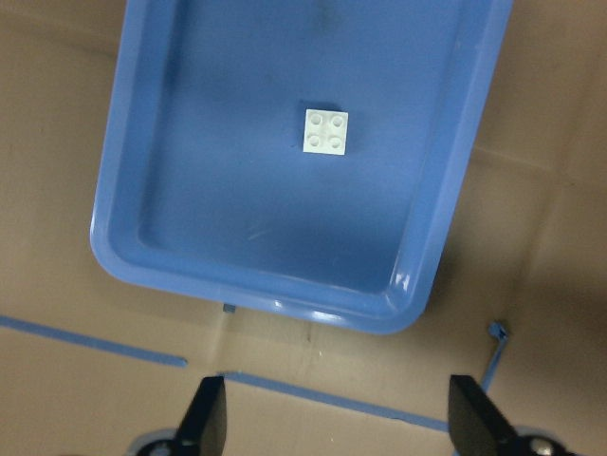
point (95, 203) depth (from camera): 34 centimeters
camera-to-point (78, 366) distance: 41 centimeters
dist point (95, 203) to point (109, 32): 15 centimeters
sensor-to-point (135, 400) distance: 42 centimeters
3D distance between point (174, 147) and point (33, 161): 12 centimeters
Distance (point (241, 216), point (135, 400)): 21 centimeters
